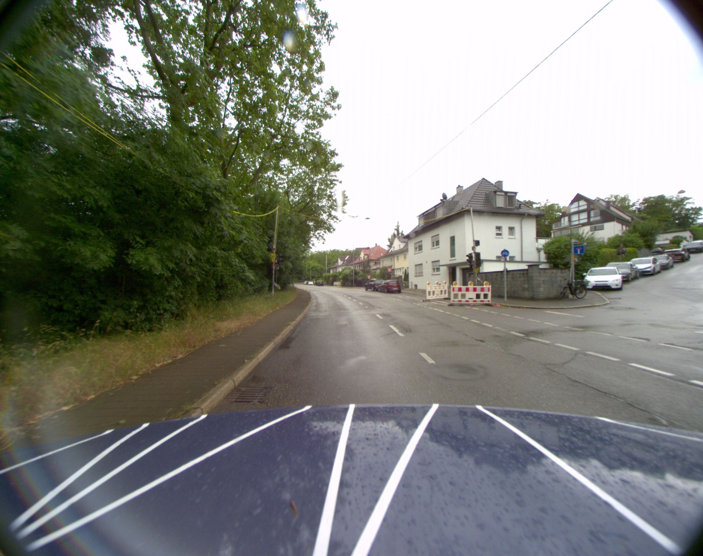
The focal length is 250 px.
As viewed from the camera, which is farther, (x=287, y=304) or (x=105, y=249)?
(x=287, y=304)

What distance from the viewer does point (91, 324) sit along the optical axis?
190 inches

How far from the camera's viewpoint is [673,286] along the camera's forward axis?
16480mm

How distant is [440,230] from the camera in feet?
88.9

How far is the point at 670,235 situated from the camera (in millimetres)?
56763

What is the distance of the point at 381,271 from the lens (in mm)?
55696

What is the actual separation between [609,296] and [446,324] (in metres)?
12.8

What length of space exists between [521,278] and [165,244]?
16209mm

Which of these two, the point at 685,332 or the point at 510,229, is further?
the point at 510,229

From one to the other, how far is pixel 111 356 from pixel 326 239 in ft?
85.1

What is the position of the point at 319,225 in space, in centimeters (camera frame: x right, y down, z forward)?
(-335, -550, 2473)

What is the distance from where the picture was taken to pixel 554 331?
767 centimetres

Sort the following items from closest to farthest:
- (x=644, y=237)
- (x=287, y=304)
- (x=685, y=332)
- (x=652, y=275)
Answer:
(x=685, y=332) < (x=287, y=304) < (x=652, y=275) < (x=644, y=237)

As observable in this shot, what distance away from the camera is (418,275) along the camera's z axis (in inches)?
1280

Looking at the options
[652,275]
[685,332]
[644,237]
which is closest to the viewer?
[685,332]

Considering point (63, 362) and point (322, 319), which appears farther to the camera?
point (322, 319)

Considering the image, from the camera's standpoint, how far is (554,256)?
778 inches

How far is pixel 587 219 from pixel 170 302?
2695 inches

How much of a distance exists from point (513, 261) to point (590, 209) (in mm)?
41843

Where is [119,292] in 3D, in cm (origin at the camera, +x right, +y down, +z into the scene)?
(-567, 29, 599)

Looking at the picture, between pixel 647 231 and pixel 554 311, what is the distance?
38680mm

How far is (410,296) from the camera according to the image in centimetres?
2257

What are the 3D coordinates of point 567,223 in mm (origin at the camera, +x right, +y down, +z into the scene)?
(45986, -12187, 52989)
